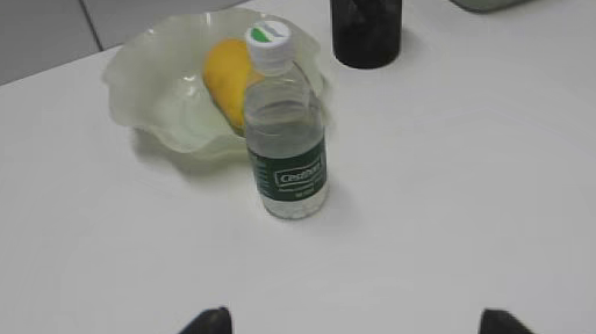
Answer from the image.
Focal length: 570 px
**Across, is the bottle bigger than 10 cm? (yes/no)**
No

**What's the distance to the bottle from the camera position, in centimeters?**
42.3 cm from the camera.

